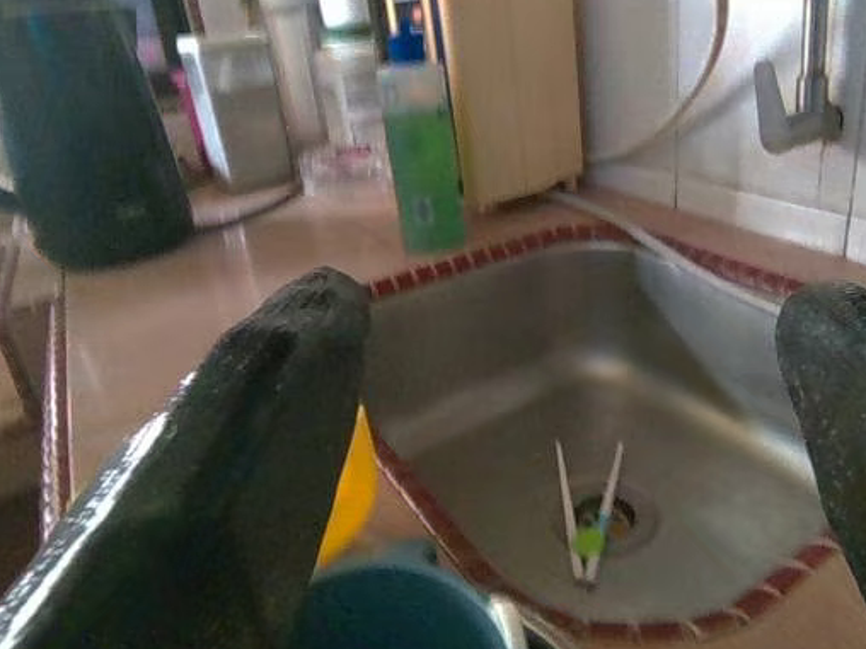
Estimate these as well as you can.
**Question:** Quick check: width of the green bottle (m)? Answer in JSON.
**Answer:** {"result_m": 0.057}

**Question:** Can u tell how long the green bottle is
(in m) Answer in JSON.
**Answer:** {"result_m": 0.199}

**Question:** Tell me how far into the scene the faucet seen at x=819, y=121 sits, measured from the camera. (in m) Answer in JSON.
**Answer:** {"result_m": 0.508}

